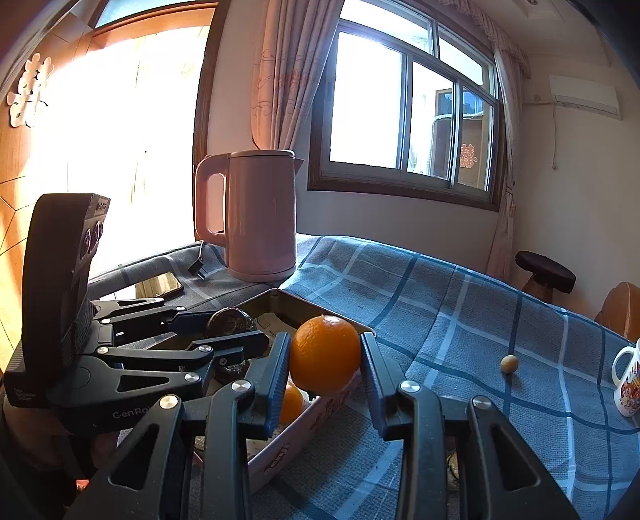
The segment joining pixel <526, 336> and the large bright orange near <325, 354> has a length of 14.3in.
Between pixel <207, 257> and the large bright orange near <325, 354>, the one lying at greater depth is pixel <207, 257>.
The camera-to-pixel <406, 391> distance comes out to 2.9in.
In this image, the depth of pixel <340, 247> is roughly 19.2in.
